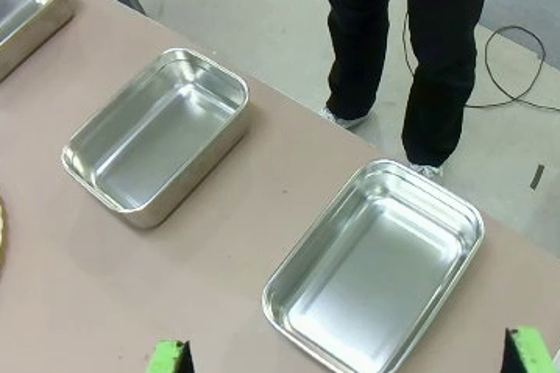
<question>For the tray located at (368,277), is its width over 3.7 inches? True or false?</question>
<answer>true</answer>
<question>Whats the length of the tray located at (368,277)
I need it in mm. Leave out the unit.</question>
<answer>186</answer>
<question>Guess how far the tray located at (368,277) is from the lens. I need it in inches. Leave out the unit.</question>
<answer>20</answer>
